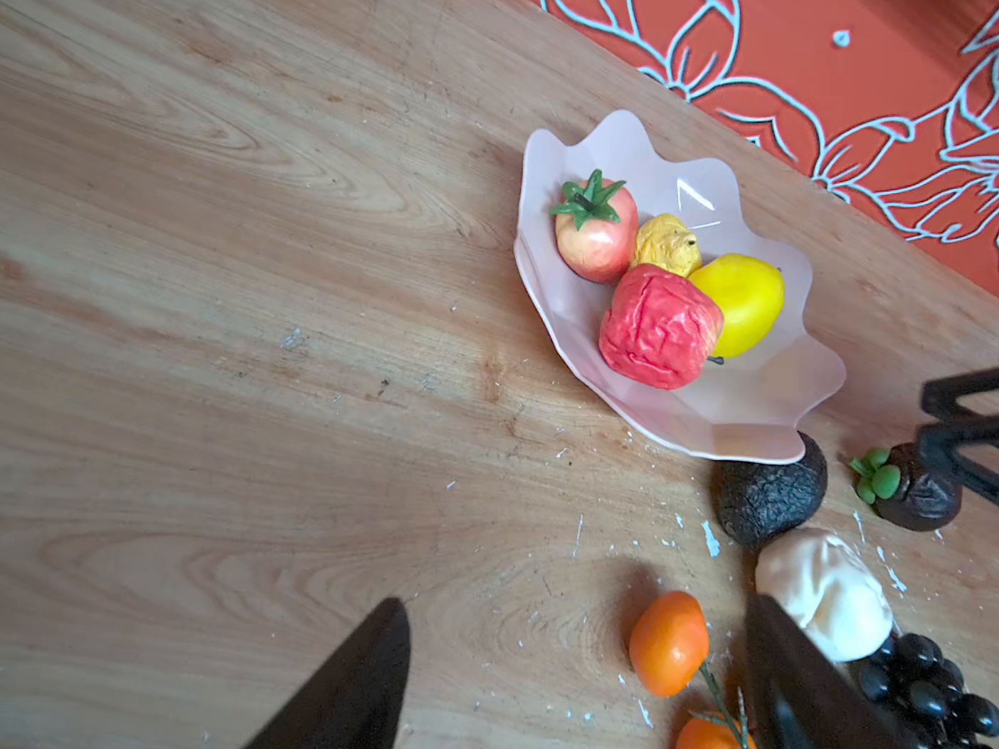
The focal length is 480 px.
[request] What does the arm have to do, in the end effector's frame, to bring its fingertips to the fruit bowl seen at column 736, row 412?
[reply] Right: 11.0 centimetres, down: 9.0 centimetres and forward: 20.4 centimetres.
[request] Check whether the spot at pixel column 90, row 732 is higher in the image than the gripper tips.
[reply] No.
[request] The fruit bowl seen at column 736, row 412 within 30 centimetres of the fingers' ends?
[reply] Yes.
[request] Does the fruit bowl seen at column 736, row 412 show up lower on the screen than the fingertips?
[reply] No.
